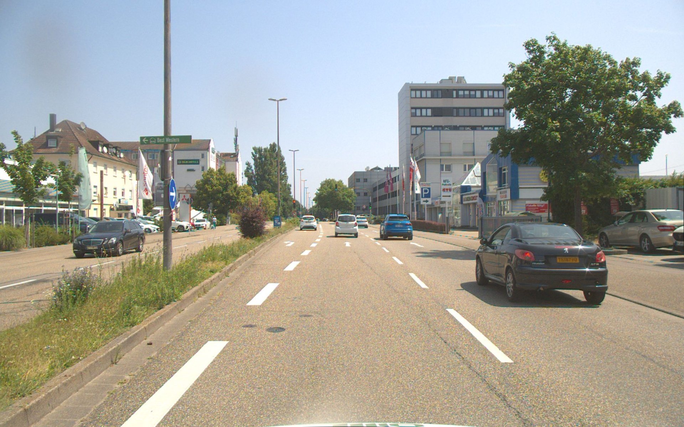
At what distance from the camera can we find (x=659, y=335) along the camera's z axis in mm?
7819

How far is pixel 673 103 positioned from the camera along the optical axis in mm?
21581

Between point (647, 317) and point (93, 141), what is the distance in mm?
81806

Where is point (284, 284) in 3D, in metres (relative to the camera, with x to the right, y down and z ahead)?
(-1.44, 1.64, 13.27)

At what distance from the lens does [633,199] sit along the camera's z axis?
88.5ft

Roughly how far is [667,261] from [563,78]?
24.5ft

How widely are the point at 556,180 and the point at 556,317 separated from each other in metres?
14.8

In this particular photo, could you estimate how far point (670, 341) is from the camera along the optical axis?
7389mm

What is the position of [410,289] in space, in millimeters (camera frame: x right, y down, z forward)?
(1352, 1631, 12297)

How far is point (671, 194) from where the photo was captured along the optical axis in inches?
1018

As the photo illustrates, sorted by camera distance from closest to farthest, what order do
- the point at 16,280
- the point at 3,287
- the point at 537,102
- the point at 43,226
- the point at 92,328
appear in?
the point at 92,328 → the point at 3,287 → the point at 16,280 → the point at 537,102 → the point at 43,226

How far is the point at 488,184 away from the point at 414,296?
46.1 meters

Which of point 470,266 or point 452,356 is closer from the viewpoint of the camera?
point 452,356

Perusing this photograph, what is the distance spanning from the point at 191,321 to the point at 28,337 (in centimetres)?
241

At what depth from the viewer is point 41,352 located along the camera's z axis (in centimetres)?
604

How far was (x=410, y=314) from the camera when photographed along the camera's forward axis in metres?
9.36

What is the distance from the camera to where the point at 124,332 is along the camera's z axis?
7115 millimetres

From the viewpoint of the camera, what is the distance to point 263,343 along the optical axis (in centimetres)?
718

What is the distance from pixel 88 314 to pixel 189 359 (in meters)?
1.83

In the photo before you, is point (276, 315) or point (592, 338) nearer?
point (592, 338)

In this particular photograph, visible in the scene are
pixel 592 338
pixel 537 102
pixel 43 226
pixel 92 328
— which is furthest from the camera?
pixel 43 226

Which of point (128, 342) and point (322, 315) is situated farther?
point (322, 315)

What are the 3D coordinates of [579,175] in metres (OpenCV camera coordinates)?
(8.70, -1.24, 21.54)
